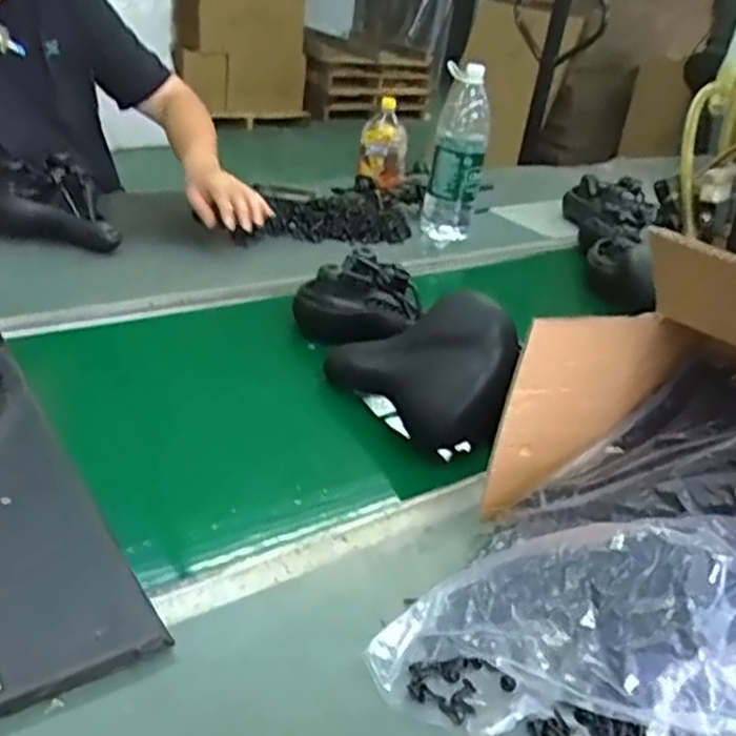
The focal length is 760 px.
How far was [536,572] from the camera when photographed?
0.544 metres

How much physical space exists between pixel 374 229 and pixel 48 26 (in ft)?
2.249

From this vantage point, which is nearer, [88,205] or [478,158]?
[88,205]

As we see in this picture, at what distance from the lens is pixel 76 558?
61.6 centimetres

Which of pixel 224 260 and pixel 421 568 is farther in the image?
pixel 224 260

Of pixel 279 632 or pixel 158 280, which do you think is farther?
pixel 158 280

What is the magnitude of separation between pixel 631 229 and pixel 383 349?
79.1 cm

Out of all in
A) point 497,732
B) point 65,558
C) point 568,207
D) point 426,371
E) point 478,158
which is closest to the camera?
point 497,732

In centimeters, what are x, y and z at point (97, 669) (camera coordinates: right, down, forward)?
(-19.4, 21.6, 54.1)

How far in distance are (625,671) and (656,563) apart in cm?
7.3

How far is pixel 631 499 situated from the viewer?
656mm

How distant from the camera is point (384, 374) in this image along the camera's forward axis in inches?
35.42

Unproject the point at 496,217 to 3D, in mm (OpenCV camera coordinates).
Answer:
(294, -344, 1723)

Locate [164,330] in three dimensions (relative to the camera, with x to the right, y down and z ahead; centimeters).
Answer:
(-27.6, -5.1, 102.5)

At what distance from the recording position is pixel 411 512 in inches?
29.80

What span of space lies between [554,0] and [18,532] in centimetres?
234.2

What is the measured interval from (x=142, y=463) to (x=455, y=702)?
612 mm

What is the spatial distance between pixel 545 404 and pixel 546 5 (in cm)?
219.2

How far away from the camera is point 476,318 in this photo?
84.1cm

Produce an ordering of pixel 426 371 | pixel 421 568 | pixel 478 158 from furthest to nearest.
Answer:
1. pixel 478 158
2. pixel 426 371
3. pixel 421 568

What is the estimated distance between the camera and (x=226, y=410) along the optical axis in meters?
1.028

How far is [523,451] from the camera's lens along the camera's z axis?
699mm

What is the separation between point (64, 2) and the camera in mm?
1365
